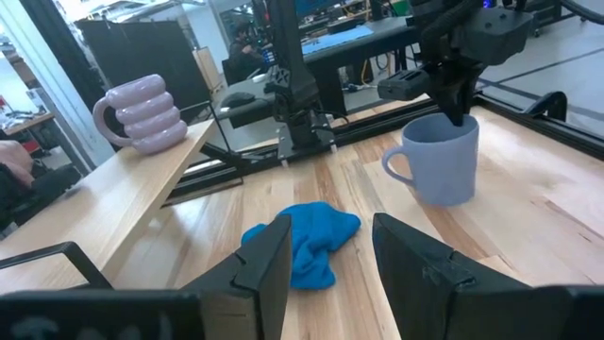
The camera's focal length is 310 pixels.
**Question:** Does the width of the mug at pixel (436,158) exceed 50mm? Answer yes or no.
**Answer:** Yes.

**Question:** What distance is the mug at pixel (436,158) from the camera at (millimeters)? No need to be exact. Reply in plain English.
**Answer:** From the viewpoint of this photo, the mug at pixel (436,158) is 347mm away.

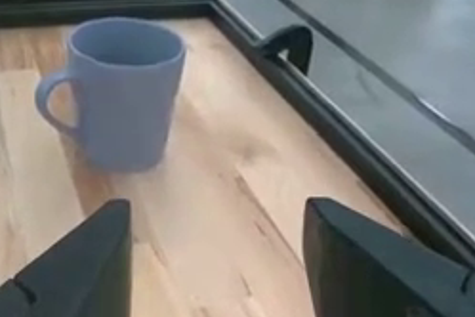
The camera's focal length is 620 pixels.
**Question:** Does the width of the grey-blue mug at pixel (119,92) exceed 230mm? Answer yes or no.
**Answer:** No.

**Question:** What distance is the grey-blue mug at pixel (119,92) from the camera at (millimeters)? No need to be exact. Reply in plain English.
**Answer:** From the viewpoint of this photo, the grey-blue mug at pixel (119,92) is 442mm away.

